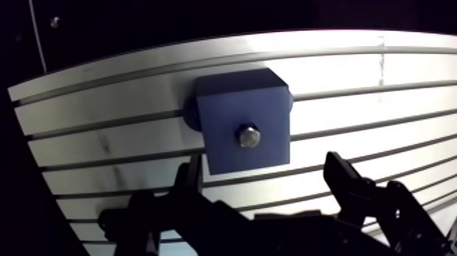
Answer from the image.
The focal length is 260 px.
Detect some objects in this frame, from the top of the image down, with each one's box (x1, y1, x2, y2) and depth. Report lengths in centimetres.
1. metal bolt: [50, 16, 60, 29]; 23.1 cm
2. blue plastic block: [196, 69, 290, 174]; 20.5 cm
3. metal bolt: [238, 125, 260, 148]; 21.1 cm

